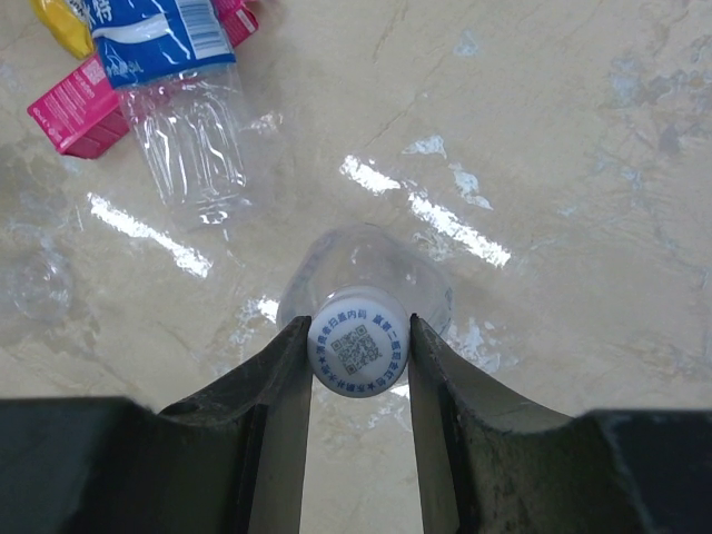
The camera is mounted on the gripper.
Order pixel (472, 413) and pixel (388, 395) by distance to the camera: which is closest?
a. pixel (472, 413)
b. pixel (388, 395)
a
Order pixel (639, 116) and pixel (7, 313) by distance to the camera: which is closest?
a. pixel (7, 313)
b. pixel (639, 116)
b
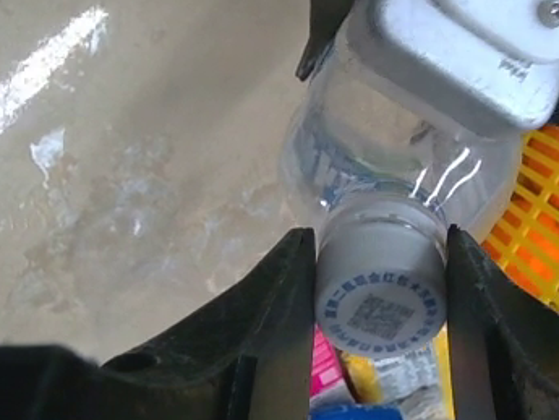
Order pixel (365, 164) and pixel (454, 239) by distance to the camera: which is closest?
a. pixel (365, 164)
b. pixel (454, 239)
b
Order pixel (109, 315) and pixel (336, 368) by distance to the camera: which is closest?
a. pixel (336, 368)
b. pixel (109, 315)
a
